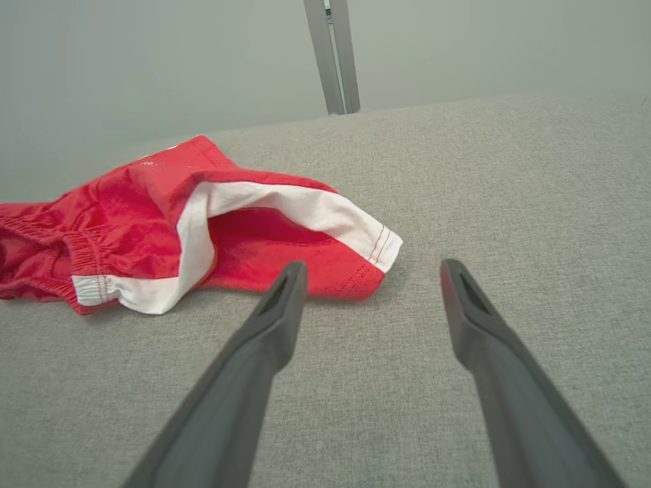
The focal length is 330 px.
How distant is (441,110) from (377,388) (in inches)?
14.34

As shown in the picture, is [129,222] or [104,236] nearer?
[104,236]

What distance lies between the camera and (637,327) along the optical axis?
184 mm

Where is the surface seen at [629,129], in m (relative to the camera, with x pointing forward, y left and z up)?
(0.317, -0.325, 0.123)

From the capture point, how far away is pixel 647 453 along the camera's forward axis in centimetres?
14.8

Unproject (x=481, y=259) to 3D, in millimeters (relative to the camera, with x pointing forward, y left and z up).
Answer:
(237, -116, -12)

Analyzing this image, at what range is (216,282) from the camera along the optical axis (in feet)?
0.847

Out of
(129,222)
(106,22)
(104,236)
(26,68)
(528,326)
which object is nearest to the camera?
(528,326)

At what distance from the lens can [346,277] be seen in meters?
0.221

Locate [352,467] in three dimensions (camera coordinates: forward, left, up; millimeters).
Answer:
(179, -15, -121)

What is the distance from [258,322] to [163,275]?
21.1cm

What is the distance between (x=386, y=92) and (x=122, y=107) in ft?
1.953

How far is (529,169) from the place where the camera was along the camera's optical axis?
29.5cm

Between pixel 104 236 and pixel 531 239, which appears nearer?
pixel 531 239

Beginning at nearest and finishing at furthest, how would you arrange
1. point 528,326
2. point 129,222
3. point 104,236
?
1. point 528,326
2. point 104,236
3. point 129,222

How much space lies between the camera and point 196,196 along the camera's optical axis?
0.737 feet

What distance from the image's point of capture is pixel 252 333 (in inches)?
3.13

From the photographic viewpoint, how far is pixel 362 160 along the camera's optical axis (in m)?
0.352

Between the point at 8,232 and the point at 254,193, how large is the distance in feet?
0.843

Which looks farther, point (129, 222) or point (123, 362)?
point (129, 222)

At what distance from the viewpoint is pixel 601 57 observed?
2.012ft

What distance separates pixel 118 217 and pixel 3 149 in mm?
873

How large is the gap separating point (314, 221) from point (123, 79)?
2.429ft
